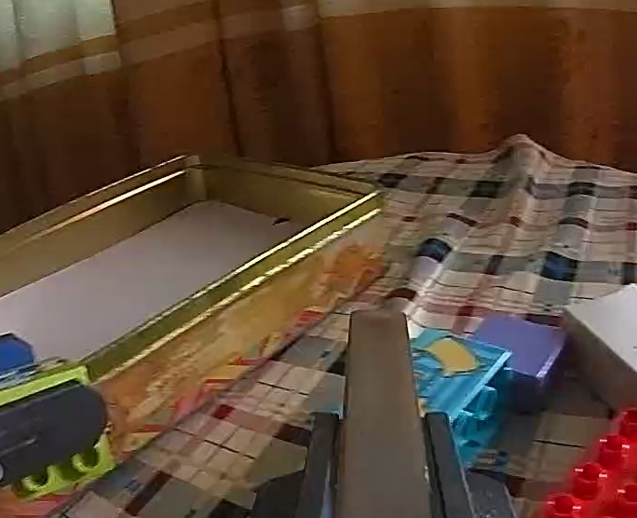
Of the point at 422,104 and the point at 22,86, the one nearer the lens is the point at 422,104.
The estimated depth of the point at 407,18 from the camera is 0.691 m.
Comparing how far the point at 454,471 and the point at 228,168 are from the camera, the nearer is the point at 454,471.
The distance from the camera to the point at 626,121 comes out to 0.626 m.
